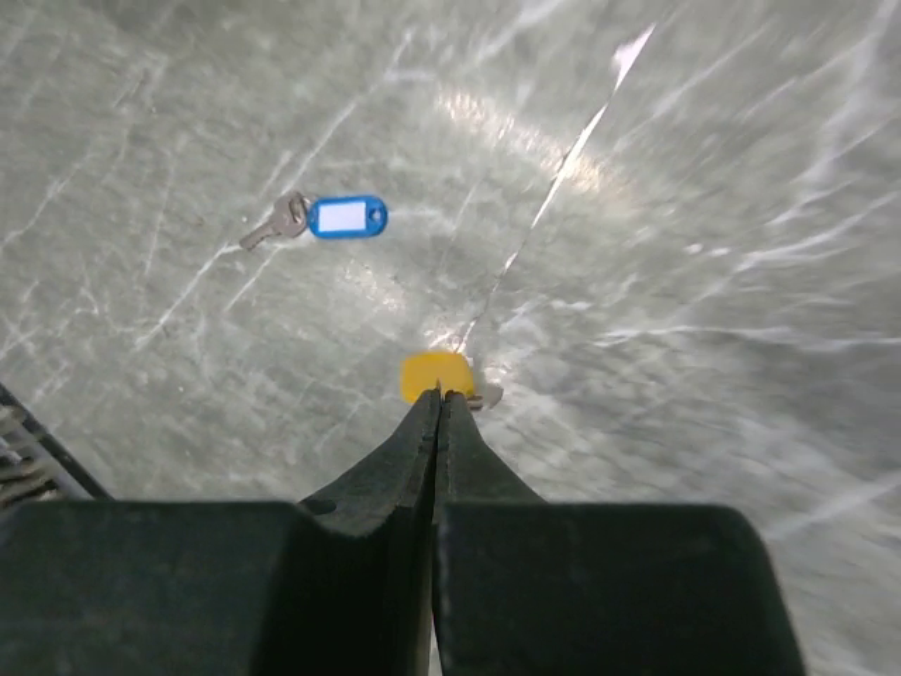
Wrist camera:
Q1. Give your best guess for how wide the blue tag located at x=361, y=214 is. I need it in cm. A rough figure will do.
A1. Approximately 2 centimeters.

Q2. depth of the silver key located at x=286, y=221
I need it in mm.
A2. Maybe 321 millimeters.

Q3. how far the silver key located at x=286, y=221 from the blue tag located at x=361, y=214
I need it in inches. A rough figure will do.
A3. Roughly 2 inches.

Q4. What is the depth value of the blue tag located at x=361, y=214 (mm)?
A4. Roughly 300 millimeters from the viewpoint.

